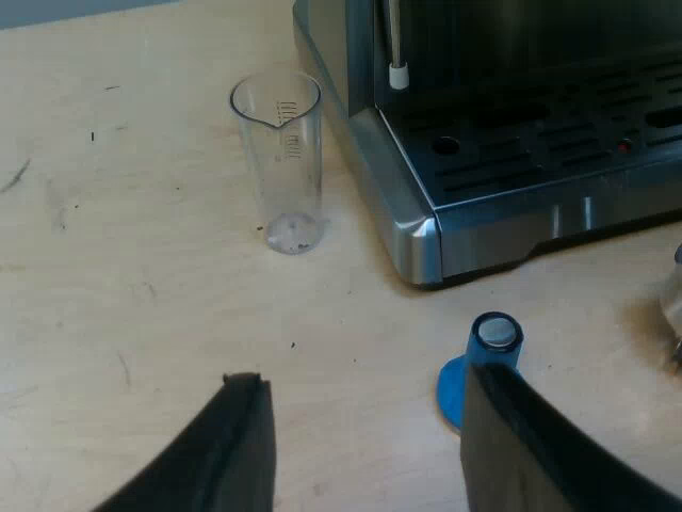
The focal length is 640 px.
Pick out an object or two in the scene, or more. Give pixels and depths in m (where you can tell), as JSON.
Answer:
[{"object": "clear measuring glass", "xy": [279, 160]}, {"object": "blue tamper", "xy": [453, 390], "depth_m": 0.361}]

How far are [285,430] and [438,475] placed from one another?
8.6 cm

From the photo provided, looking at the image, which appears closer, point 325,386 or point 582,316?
point 325,386

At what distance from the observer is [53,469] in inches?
13.57

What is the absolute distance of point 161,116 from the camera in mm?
546

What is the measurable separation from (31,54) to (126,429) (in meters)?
0.42

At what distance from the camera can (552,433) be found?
8.9cm

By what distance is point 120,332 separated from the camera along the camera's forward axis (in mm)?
402

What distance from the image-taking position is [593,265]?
16.91 inches

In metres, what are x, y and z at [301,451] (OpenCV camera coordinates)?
(-0.026, 0.096, 0.347)

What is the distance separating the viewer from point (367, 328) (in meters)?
0.40

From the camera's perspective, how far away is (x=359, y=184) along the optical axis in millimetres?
459

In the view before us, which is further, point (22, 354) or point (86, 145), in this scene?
point (86, 145)

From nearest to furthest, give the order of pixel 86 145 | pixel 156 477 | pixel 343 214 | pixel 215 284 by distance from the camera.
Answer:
pixel 156 477 → pixel 215 284 → pixel 343 214 → pixel 86 145

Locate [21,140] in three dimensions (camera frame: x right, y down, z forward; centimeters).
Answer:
(-26.6, -10.7, 52.8)

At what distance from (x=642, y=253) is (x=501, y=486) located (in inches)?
15.08

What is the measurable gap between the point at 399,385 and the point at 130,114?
339 mm

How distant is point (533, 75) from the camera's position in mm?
474
